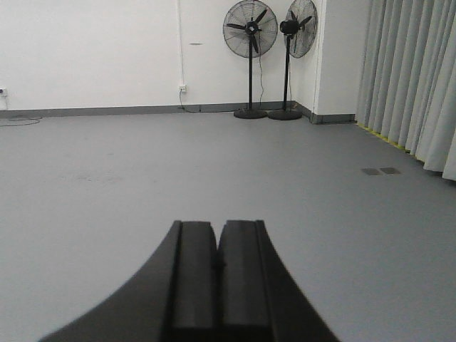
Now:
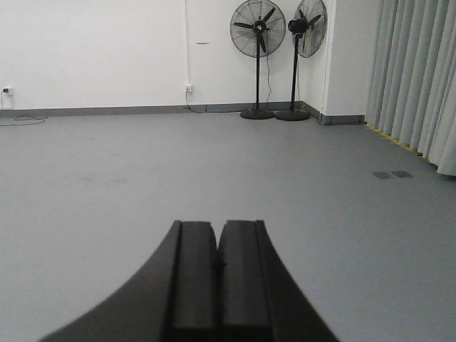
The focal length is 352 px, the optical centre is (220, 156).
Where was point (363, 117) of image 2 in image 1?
[353, 116]
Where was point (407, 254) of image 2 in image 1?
[394, 246]
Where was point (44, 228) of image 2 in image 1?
[42, 225]
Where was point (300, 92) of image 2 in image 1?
[292, 92]
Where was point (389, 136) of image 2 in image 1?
[378, 134]
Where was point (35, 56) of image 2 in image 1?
[30, 57]
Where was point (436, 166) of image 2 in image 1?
[423, 162]
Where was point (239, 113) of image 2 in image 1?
[233, 113]
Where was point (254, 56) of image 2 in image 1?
[247, 57]
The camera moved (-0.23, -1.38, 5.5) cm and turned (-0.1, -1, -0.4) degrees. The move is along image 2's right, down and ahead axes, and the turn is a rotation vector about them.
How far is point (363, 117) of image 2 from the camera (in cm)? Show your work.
In image 1: (353, 116)
Lens distortion: small
Without the rotation = (353, 116) rotated by (0.1, 1, 0.4) degrees = (360, 116)
Disparity in x = 360 - 363 = -3 px, too small to triangulate
Estimated depth ≈ 353.8 cm
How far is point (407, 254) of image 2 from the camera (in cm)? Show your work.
In image 1: (394, 246)
Lens distortion: small
Without the rotation = (394, 246) rotated by (0.1, 1, 0.4) degrees = (401, 247)
Disparity in y = 247 - 254 = -7 px, too small to triangulate
Estimated depth ≈ 156.9 cm
